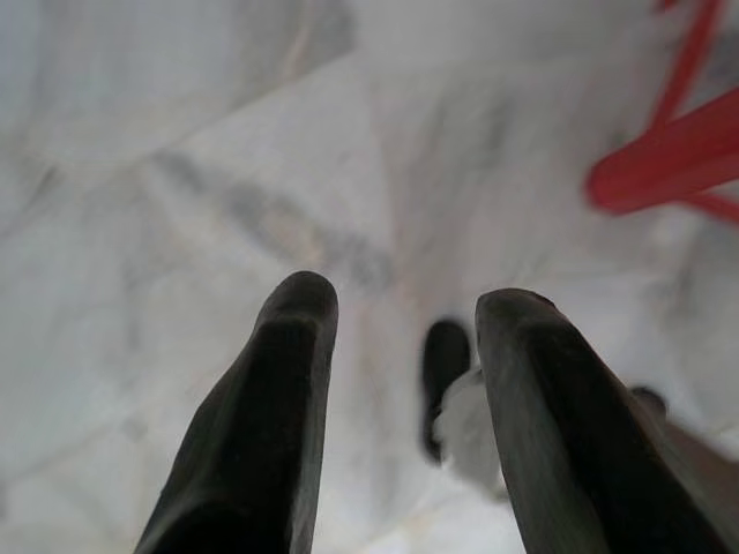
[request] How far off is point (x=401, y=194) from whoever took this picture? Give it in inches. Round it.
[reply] 26 in
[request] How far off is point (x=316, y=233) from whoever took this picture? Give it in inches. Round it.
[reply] 26 in
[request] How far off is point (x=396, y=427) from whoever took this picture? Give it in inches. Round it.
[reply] 26 in
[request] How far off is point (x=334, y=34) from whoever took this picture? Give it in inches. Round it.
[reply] 27 in
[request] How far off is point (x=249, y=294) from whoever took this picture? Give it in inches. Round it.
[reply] 26 in
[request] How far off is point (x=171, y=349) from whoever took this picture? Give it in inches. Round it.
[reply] 27 in
